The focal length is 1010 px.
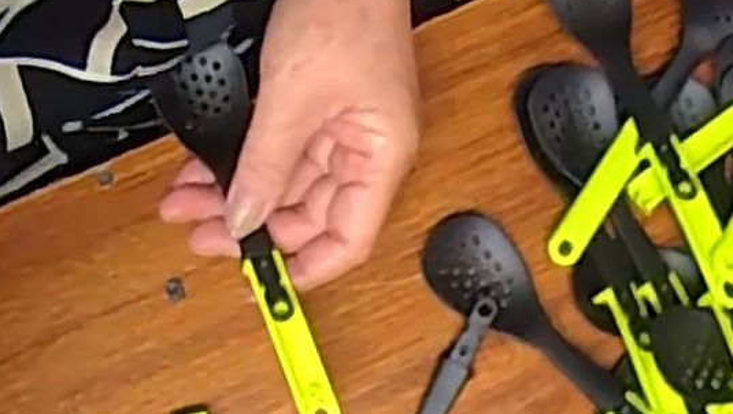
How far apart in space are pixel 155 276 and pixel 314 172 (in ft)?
0.271

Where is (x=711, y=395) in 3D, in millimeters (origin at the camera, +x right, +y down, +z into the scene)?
(139, 76, 408)

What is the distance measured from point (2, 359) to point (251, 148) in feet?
0.465

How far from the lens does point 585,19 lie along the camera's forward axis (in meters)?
0.455

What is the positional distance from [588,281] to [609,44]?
0.349 ft

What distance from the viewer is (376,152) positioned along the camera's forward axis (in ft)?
1.303

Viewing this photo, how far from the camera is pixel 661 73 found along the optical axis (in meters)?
0.449

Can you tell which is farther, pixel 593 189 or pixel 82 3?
pixel 593 189

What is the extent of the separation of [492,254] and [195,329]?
5.18 inches

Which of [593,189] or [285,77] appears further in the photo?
[593,189]

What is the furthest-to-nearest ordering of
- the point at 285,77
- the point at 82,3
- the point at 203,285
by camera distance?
1. the point at 203,285
2. the point at 285,77
3. the point at 82,3

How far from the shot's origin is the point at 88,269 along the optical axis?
441 mm

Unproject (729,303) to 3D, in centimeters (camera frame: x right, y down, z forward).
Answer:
(14.7, 3.9, 41.0)

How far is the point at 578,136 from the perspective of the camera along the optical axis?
0.454m

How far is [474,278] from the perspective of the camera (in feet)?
1.438

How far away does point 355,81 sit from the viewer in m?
0.393

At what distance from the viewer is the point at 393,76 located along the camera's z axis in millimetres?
396

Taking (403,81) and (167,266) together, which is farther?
(167,266)

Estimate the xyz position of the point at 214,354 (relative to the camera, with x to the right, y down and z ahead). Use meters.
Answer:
(-0.064, 0.062, 0.432)

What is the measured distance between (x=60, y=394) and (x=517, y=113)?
0.754 ft

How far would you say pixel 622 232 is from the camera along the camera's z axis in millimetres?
441

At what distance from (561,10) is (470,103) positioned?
0.059 m

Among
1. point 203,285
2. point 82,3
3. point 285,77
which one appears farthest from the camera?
point 203,285
